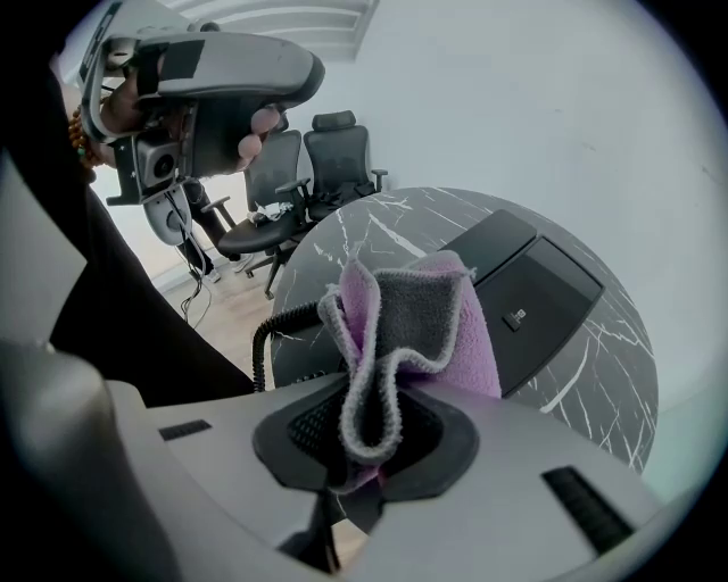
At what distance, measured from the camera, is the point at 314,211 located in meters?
1.082

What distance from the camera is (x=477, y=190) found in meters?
0.630

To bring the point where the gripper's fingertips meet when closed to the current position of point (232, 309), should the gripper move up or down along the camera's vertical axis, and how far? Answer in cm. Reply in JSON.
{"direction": "down", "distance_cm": 11.1}

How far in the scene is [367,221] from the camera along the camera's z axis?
337 millimetres

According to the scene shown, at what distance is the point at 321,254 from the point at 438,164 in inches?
35.38

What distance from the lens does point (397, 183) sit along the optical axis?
1132mm

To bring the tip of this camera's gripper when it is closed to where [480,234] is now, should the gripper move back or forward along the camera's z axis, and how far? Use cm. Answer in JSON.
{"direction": "forward", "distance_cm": 2.5}

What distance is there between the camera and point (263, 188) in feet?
3.540

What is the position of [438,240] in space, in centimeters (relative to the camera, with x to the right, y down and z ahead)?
(12.2, -8.4, 28.0)

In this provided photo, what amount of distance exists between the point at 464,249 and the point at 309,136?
1.629 m

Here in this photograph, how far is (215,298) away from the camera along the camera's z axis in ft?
4.053

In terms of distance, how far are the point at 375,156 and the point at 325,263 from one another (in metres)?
1.449

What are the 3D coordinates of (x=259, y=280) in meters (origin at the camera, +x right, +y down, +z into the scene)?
(-0.936, -0.076, 1.346)

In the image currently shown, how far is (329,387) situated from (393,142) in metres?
1.422

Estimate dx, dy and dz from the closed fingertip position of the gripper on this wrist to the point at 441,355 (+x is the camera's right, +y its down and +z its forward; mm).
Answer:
(52, -13, -10)

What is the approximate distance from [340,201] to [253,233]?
2.035 feet

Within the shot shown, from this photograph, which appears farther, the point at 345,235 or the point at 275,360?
the point at 345,235

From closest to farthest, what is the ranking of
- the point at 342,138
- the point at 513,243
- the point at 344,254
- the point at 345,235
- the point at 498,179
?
1. the point at 513,243
2. the point at 344,254
3. the point at 345,235
4. the point at 498,179
5. the point at 342,138

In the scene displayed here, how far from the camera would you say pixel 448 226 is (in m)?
0.314

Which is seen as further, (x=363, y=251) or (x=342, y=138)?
(x=342, y=138)

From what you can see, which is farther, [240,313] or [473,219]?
[240,313]

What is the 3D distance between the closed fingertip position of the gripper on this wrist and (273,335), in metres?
0.113

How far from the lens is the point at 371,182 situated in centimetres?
130.1

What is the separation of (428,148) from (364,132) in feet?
2.386

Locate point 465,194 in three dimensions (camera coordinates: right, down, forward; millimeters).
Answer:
(312, -301, 467)

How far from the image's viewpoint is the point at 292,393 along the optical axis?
7.1cm

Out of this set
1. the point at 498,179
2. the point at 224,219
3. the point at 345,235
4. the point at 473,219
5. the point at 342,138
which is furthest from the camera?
the point at 342,138
